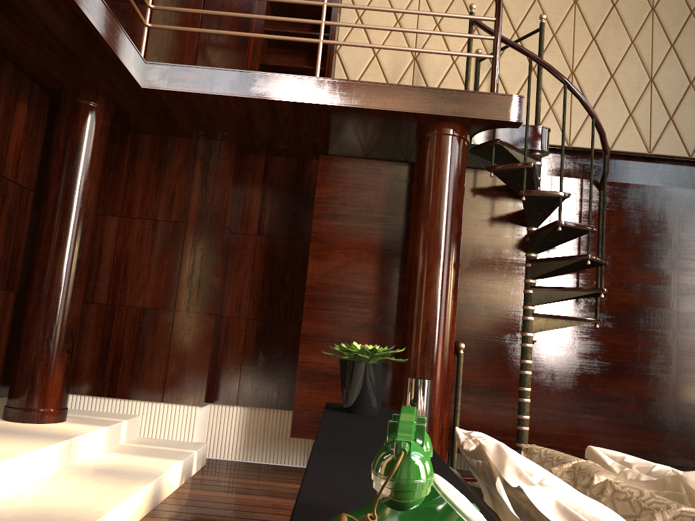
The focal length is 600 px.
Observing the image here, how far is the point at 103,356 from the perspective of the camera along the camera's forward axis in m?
4.01

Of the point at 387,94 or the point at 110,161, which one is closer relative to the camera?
the point at 387,94

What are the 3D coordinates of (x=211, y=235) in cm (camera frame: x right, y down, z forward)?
(-94, -17, 414)

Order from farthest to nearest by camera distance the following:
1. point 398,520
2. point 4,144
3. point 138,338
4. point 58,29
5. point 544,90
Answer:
1. point 544,90
2. point 138,338
3. point 4,144
4. point 58,29
5. point 398,520

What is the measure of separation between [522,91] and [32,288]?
142 inches

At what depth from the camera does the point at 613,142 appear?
4.53 metres

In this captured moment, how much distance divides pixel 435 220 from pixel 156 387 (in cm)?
214

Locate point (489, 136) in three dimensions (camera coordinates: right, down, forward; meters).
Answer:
(0.91, -0.79, 3.86)

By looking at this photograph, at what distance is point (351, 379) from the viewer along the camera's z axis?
1.70 metres

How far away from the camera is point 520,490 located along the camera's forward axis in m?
1.03

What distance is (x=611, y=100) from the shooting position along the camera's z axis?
4.56m

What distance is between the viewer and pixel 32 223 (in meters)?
3.64

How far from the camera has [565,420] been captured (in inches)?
145

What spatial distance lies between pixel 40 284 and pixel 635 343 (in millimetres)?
3557

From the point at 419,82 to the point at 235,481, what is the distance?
10.2ft

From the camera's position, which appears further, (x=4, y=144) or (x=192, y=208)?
(x=192, y=208)

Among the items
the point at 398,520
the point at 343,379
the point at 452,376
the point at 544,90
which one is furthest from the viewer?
the point at 544,90

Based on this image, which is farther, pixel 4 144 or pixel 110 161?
pixel 110 161

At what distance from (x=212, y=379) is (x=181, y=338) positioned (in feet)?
1.20

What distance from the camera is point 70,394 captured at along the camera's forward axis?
3999mm

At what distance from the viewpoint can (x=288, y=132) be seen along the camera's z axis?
396 cm

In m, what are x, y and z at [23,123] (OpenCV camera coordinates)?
(-1.85, -0.78, 3.43)

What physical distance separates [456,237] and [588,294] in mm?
899
